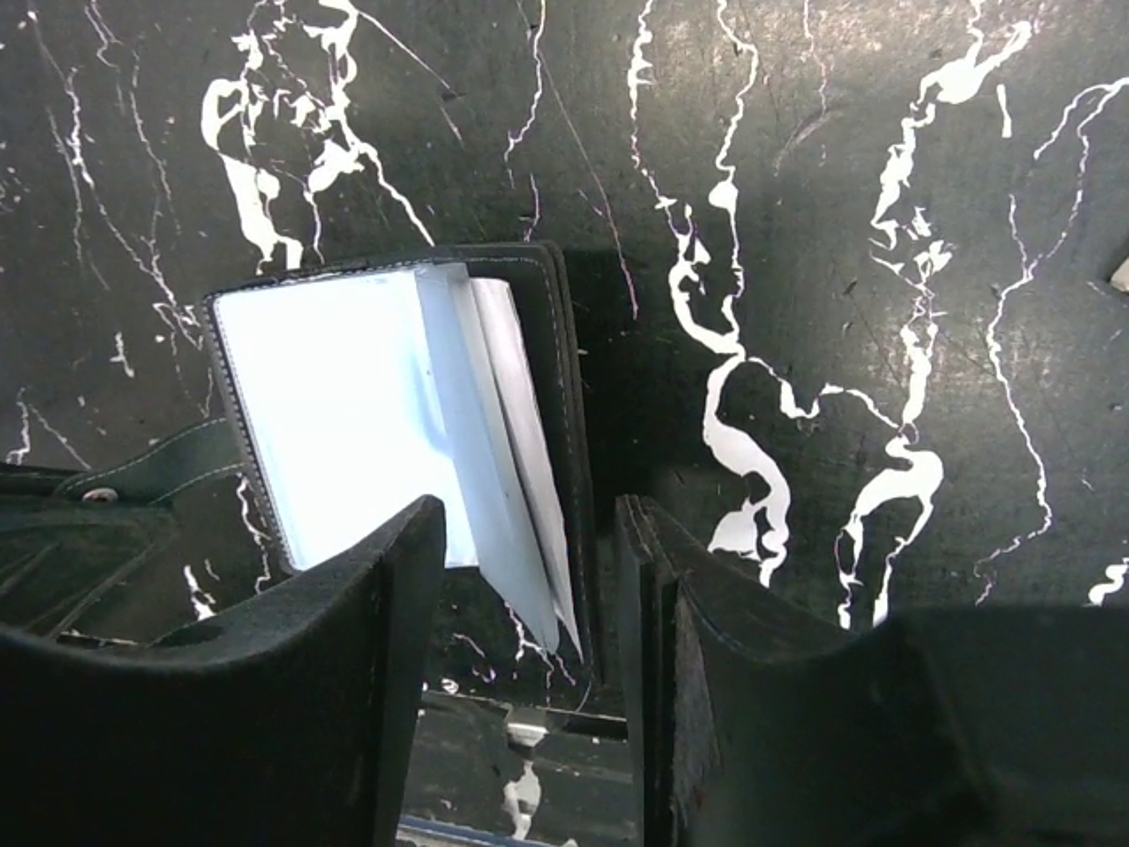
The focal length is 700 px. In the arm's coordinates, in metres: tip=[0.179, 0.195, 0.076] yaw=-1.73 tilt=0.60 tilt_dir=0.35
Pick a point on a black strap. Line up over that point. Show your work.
Black strap: pixel (201, 454)
Spot straight below the gripper: (601, 414)
Error right in the image ≈ -0.147 m
Error up in the image ≈ -0.030 m
Image right, in the arm's axes = (cos(yaw), sin(yaw)) = (cos(-1.73), sin(-1.73)) = (-0.159, -0.987)
Image up, in the arm's axes = (-sin(yaw), cos(yaw)) = (0.987, -0.159)
Move = error right · image right + error up · image up = -0.147 · (-0.159, -0.987) + (-0.030) · (0.987, -0.159) = (-0.006, 0.150) m
New position = tip + move = (0.179, 0.195) + (-0.006, 0.150) = (0.173, 0.345) m
Distance to move = √((-0.006)² + 0.150²) = 0.150 m
Lined up before moving (within 0.02 m)? 0.150 ≥ 0.02, so no
